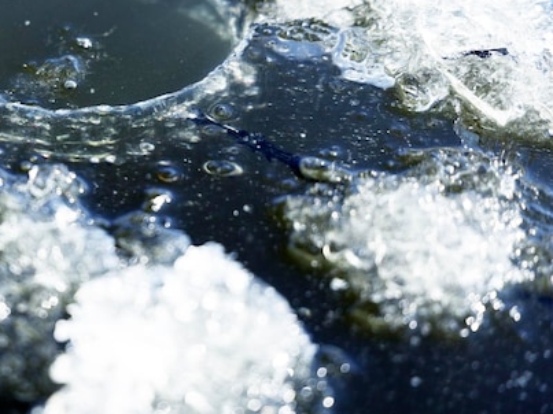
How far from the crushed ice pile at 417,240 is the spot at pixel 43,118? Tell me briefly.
Approximately 17.4 cm.
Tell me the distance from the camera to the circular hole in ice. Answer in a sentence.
The depth is 80.1 cm.
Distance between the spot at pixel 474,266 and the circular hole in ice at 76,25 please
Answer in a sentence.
My estimate is 22.7 cm.
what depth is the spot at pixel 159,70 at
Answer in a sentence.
It's 77.7 cm away.
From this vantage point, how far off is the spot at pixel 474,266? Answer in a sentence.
It's about 68.6 cm away.
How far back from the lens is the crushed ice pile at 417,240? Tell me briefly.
Depth: 68.9 cm.
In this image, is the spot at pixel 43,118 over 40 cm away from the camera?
Yes.
